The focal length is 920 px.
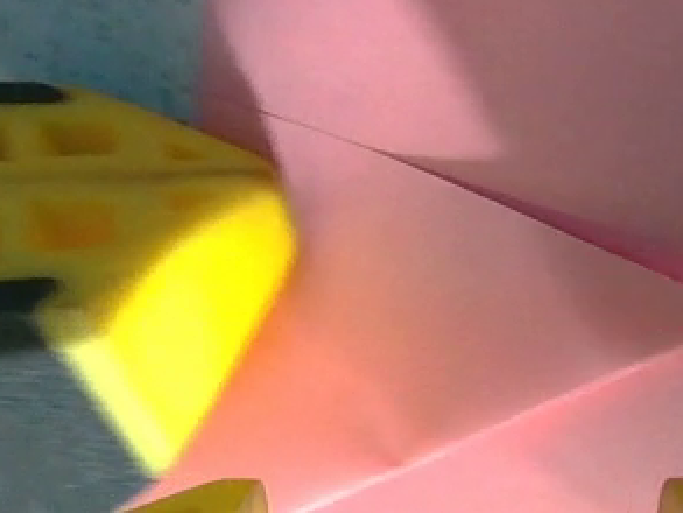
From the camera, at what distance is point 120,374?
114 mm

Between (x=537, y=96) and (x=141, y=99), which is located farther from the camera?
(x=141, y=99)

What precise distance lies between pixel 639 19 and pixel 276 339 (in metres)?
0.08

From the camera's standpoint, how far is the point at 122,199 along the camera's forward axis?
0.401ft

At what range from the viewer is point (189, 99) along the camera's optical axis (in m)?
0.15

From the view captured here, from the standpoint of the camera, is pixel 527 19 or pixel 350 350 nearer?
pixel 527 19

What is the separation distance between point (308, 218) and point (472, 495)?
0.05 m

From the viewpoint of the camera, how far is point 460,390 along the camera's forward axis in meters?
0.12

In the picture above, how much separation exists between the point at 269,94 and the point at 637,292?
6.5 centimetres

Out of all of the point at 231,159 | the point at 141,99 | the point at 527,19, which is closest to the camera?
the point at 527,19

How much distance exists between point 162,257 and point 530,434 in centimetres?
5.1

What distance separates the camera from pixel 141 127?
0.14m

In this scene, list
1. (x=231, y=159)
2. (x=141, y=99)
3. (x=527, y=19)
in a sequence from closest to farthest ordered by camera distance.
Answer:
(x=527, y=19) < (x=231, y=159) < (x=141, y=99)

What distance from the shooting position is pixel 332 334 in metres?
0.14

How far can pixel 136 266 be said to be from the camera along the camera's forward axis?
0.11 metres

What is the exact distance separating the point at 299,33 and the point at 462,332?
0.164 feet

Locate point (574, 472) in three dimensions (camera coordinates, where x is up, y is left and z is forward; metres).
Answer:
(-0.027, -0.029, 0.114)

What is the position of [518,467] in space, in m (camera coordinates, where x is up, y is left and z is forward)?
(-0.027, -0.023, 0.119)

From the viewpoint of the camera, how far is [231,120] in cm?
14.8

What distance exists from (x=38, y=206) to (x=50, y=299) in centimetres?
1.7

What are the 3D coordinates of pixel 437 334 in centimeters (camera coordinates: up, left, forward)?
(-1.1, -1.3, 12.5)

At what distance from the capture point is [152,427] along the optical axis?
0.12 m
